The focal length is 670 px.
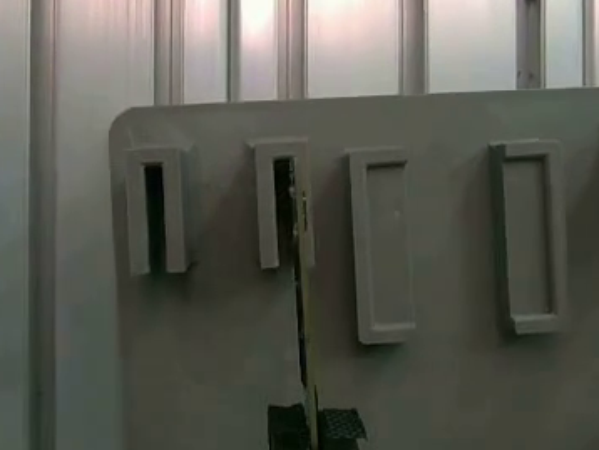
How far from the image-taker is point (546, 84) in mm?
221

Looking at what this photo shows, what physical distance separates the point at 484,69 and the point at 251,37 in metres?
0.077

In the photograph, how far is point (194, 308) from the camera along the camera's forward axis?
0.679 feet

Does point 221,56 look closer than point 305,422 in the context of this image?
No

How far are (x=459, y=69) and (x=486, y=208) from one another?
1.83 inches

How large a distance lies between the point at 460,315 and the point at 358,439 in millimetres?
84

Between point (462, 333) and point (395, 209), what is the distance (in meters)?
0.046

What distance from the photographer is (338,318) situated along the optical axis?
21.0cm

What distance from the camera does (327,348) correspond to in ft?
0.691

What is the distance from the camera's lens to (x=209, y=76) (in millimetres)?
210

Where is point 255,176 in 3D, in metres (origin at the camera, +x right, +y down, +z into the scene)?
(-0.014, -0.015, 0.202)

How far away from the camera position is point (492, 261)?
0.213 m

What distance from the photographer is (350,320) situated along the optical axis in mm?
210

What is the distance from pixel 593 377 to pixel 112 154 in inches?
6.63

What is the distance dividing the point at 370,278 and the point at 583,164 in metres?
0.079

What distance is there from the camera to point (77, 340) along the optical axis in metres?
0.210

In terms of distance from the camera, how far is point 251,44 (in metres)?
0.211

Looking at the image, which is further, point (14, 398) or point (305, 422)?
point (14, 398)

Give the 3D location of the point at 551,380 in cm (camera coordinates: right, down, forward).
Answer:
(8.0, 4.9, 21.8)

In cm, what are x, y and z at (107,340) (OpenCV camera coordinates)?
(-6.1, 3.7, 21.1)

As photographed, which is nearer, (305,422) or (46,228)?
(305,422)
